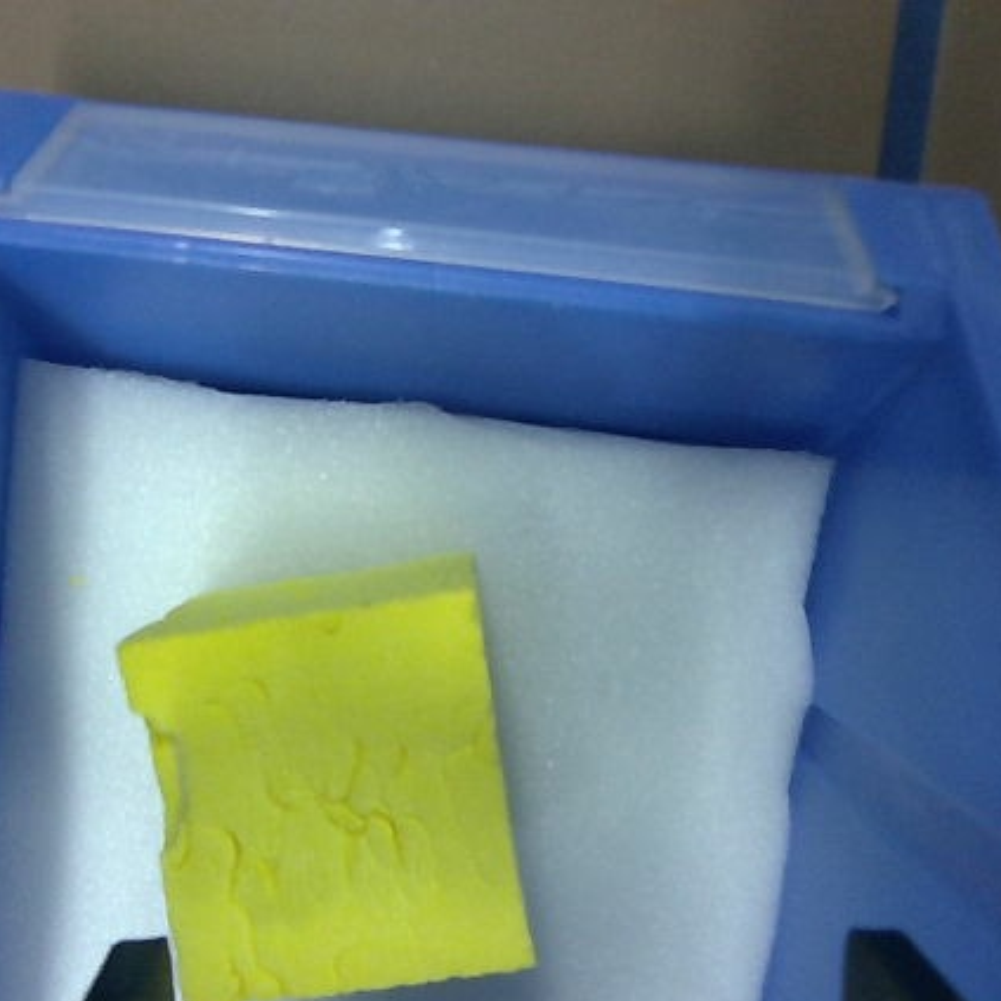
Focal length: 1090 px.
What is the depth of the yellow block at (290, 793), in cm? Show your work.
True size: about 5.7 cm
Edges: (164, 813), (500, 760)
Size in pixels = sqrt((500 - 164)^2 + (813 - 760)^2) = 340 px
Distance from the camera = focal length * true size / size in pixels = 1090 * 5.7 / 340 = 18.3 cm
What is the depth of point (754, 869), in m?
0.228
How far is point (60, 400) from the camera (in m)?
0.224
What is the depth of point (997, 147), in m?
0.239
